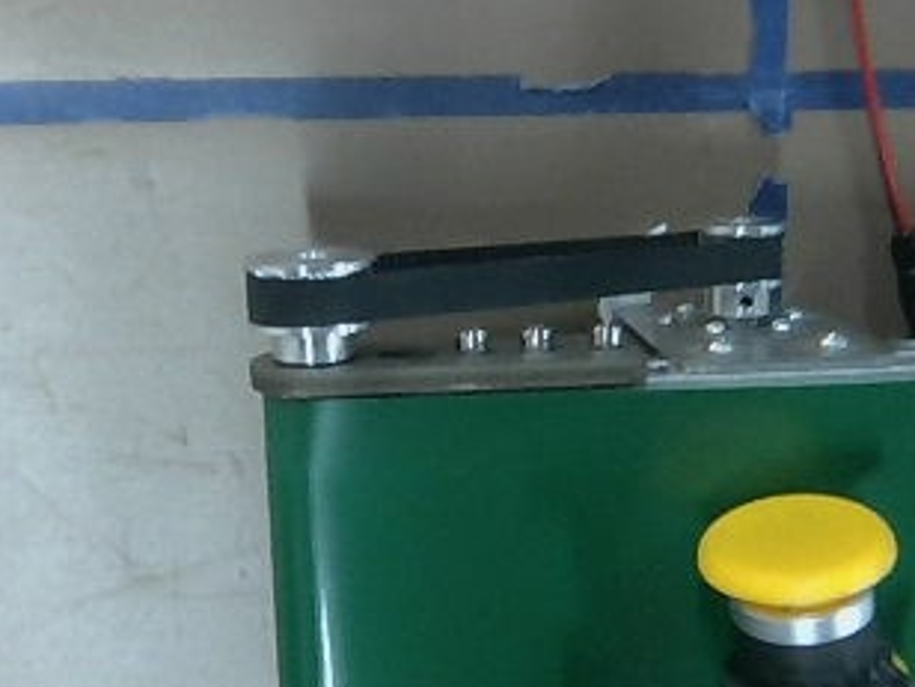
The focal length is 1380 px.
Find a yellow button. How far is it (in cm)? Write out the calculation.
Pixel: (779, 551)
Endpoints: (699, 553), (895, 553)
Apparent size = 895 − 699 = 196 px
True size ≈ 3.9 cm
Depth = focal length × true size ÷ apparent size = 1380 × 3.9 ÷ 196 = 27.5 cm
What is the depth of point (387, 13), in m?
0.334
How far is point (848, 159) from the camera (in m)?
0.350
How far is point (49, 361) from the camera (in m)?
0.347
